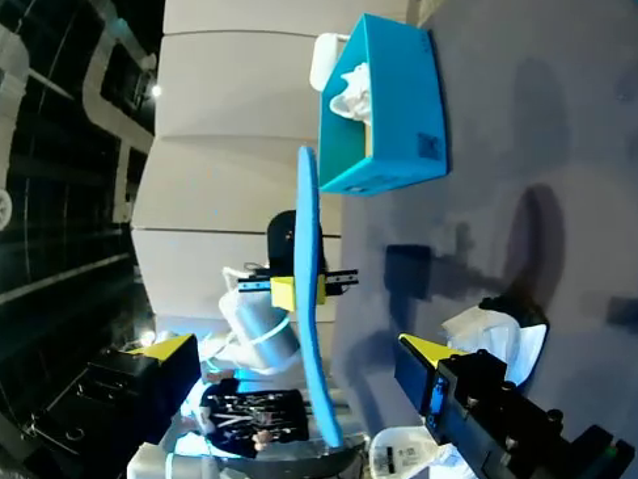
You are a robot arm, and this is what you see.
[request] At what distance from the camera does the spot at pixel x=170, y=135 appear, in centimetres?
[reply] 170.7
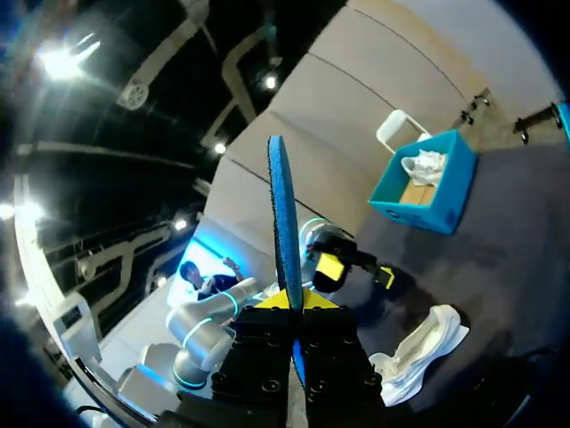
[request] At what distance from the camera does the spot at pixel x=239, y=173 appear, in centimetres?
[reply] 164.8
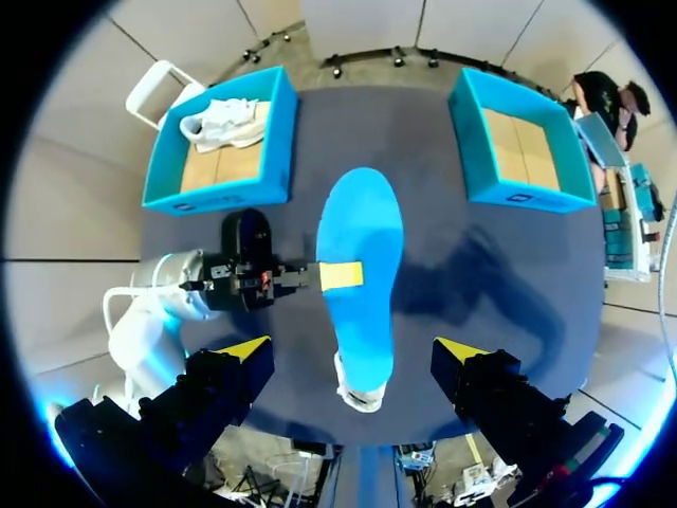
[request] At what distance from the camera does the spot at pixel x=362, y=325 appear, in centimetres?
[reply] 22.2
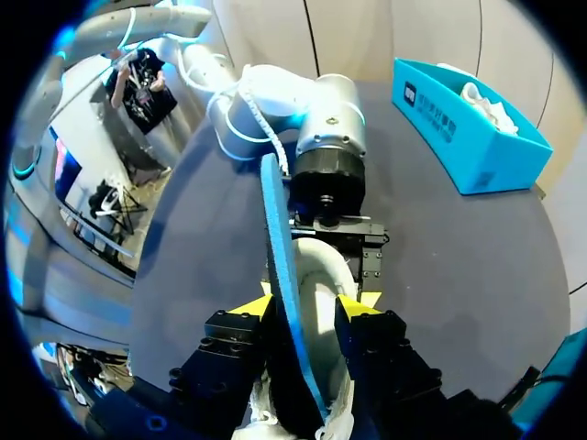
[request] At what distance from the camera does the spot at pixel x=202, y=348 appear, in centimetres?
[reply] 6.3
